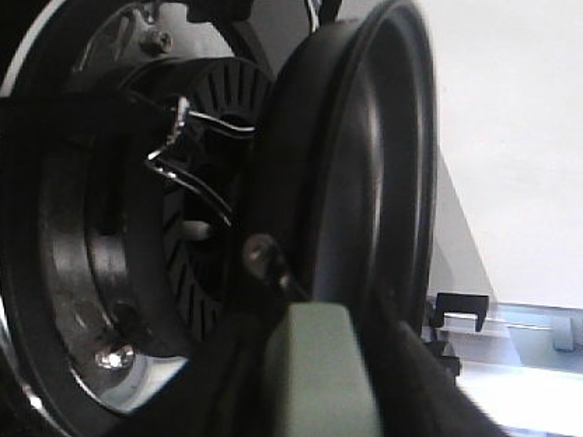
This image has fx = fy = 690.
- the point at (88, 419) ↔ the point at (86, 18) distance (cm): 12.3
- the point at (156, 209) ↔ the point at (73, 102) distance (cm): 5.6
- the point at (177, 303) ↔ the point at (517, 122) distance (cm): 52.1
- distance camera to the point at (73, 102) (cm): 15.8
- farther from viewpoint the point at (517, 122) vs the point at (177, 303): point at (517, 122)
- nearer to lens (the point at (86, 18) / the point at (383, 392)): point at (383, 392)
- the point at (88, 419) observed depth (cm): 22.2
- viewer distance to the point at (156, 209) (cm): 20.8
